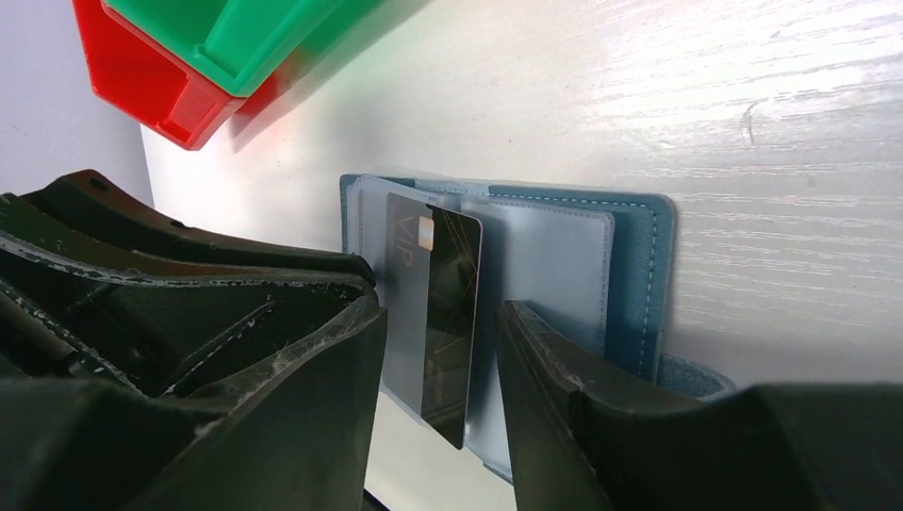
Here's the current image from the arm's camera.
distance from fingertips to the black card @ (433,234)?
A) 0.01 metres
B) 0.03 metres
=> B) 0.03 metres
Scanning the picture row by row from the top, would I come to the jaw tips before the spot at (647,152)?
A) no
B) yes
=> A) no
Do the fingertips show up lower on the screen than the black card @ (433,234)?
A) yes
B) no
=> A) yes
